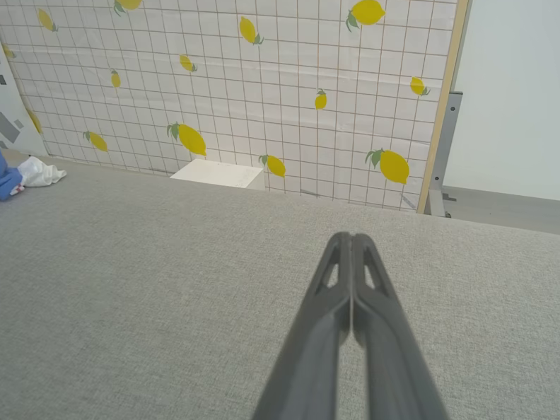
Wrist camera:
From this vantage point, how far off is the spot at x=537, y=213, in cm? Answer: 94.8 cm.
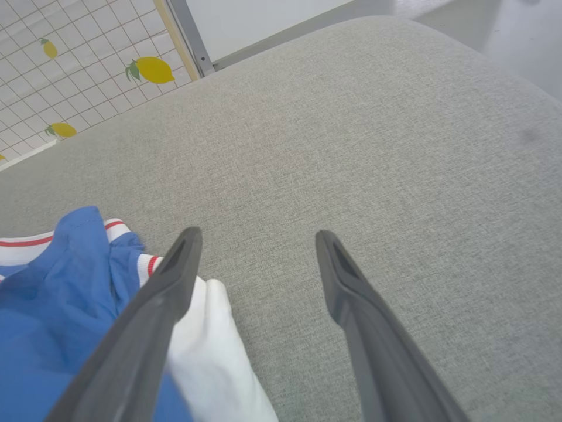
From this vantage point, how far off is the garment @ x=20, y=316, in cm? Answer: 17.1 cm.
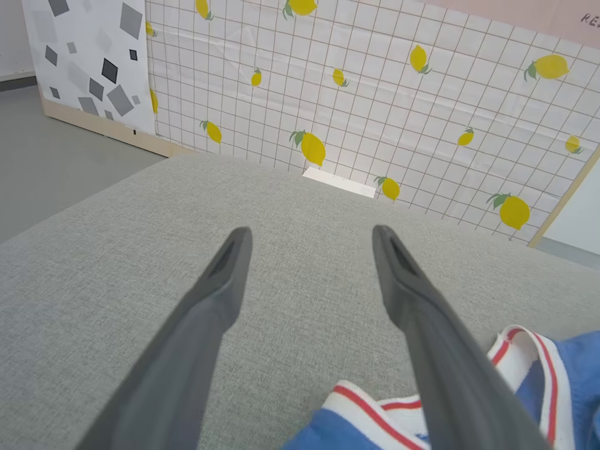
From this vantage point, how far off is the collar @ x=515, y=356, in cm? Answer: 21.9 cm.
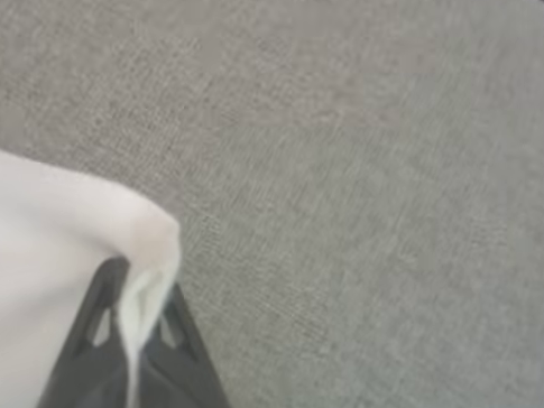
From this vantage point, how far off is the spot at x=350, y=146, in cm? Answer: 18.2 cm.
